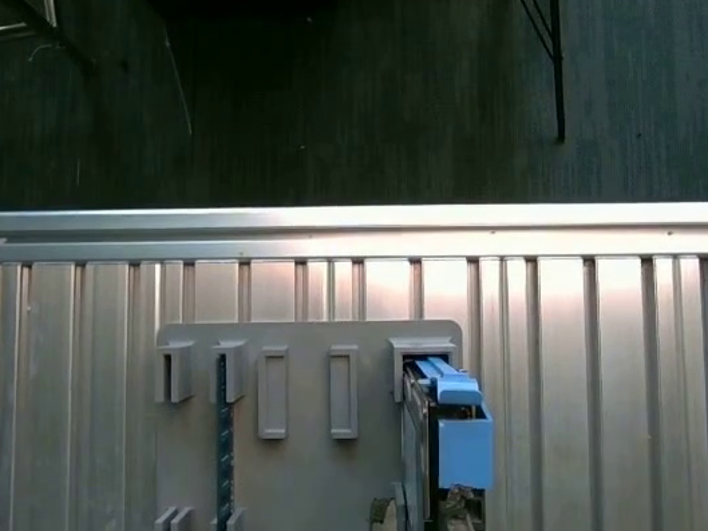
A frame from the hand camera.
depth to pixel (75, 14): 115.5 cm
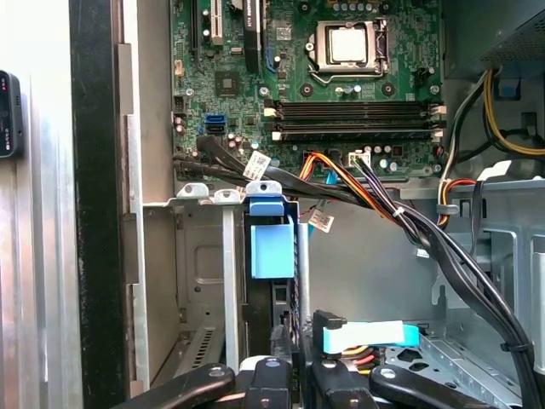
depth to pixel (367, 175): 26.4 cm
